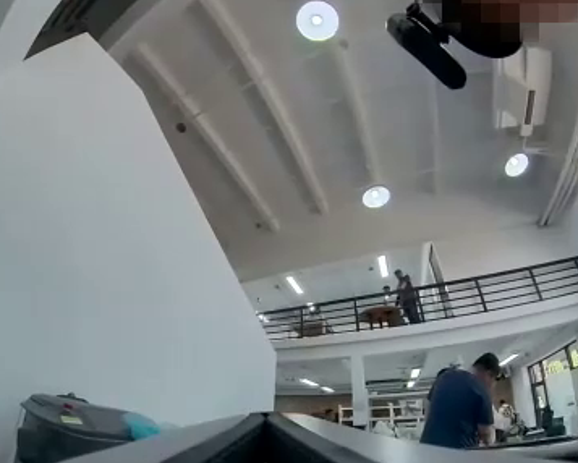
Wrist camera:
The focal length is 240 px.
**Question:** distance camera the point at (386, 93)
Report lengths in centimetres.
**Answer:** 459 centimetres

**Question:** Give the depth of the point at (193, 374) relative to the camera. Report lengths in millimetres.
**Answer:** 1689 millimetres

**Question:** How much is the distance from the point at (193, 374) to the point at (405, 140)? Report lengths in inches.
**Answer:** 229 inches

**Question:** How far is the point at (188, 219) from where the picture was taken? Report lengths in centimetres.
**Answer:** 232 centimetres

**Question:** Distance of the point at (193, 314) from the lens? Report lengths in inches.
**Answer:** 76 inches

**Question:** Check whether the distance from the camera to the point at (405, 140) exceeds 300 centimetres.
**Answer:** yes

